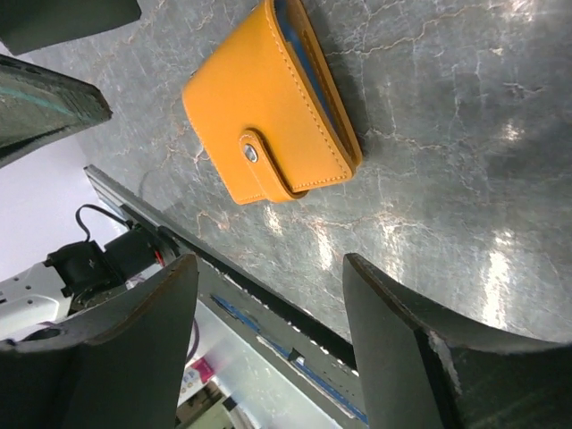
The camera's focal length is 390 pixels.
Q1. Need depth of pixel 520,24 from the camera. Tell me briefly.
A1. From the viewpoint of this photo, pixel 520,24 is 98 millimetres away.

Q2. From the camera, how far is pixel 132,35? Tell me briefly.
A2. From where the picture was taken, pixel 132,35 is about 272 millimetres away.

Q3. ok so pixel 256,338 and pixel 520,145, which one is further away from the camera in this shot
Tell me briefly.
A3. Ranking pixel 256,338 and pixel 520,145 by depth, the farther comes out as pixel 256,338.

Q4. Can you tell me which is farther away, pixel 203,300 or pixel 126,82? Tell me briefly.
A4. Between pixel 203,300 and pixel 126,82, the one lying at greater depth is pixel 203,300.

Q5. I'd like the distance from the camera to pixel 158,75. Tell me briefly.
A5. The depth of pixel 158,75 is 274 millimetres.

